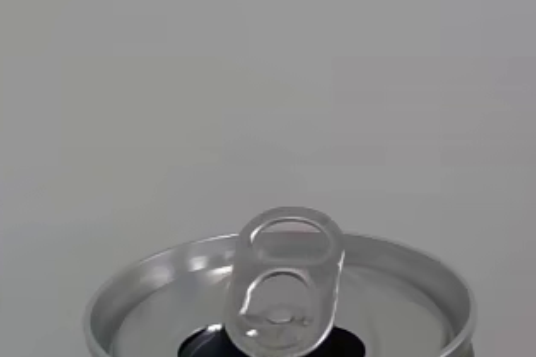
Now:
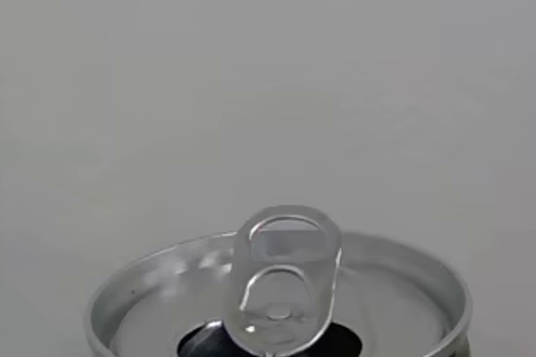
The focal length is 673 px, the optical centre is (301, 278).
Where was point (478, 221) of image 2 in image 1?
[481, 215]
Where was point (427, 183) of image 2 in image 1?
[447, 180]
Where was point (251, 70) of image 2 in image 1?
[333, 75]
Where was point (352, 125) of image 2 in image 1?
[398, 126]
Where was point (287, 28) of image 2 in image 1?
[363, 46]
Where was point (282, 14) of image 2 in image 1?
[360, 35]
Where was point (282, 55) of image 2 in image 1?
[356, 66]
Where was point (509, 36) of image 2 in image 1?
[518, 71]
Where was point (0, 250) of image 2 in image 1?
[132, 195]
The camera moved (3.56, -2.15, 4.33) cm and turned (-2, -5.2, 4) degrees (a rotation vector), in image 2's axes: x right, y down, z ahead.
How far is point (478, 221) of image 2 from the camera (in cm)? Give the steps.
In image 1: (481, 215)
Lens distortion: small
With the camera's turn undone = (481, 215) rotated by (2, 5.2, -4) degrees = (543, 174)
Parallax in x = 543 - 478 = 65 px
Pixels from centre = 543 - 301 = 242 px
Depth = (focal length * move right - pixels from centre * move ahead) / parallax = (673 * 3.56 - 242 * 4.33) / 65 = (2395.88 - 1047.86) / 65 = 1348.02 / 65 = 20.7 cm
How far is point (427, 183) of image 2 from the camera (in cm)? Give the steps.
In image 1: (447, 180)
Lens distortion: small
With the camera's turn undone = (447, 180) rotated by (2, 5.2, -4) degrees = (505, 141)
Parallax in x = 505 - 427 = 78 px
Pixels from centre = 505 - 301 = 204 px
Depth = (focal length * move right - pixels from centre * move ahead) / parallax = (673 * 3.56 - 204 * 4.33) / 78 = (2395.88 - 883.32) / 78 = 1512.56 / 78 = 19.4 cm
